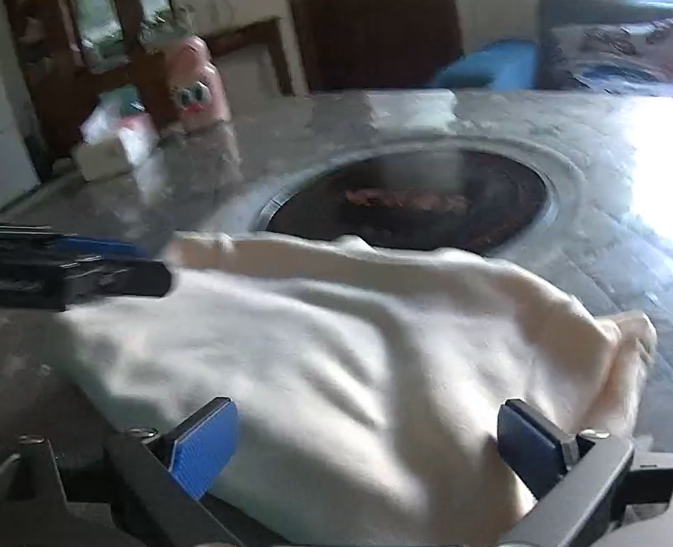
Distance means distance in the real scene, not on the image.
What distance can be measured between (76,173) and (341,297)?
698mm

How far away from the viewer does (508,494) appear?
13.7 cm

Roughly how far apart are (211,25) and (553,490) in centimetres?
296.6

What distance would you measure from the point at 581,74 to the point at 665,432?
1.64 m

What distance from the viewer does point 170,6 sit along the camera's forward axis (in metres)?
2.64

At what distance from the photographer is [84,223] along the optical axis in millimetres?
536

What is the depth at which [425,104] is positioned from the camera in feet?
2.07

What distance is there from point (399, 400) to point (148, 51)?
2.68m

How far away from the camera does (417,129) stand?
54.7 cm

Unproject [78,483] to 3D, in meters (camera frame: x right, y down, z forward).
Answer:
(-0.047, 0.037, 0.078)

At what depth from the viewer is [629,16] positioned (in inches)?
56.77

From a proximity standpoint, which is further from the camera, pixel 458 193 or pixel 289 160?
pixel 289 160

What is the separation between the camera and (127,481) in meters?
0.07

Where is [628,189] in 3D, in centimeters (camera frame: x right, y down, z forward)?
(21.9, -6.5, 33.9)

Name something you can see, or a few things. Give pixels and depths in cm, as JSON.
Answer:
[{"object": "garment", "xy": [368, 344], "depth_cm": 22.5}]

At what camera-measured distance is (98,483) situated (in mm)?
81

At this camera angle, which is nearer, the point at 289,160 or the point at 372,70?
the point at 289,160
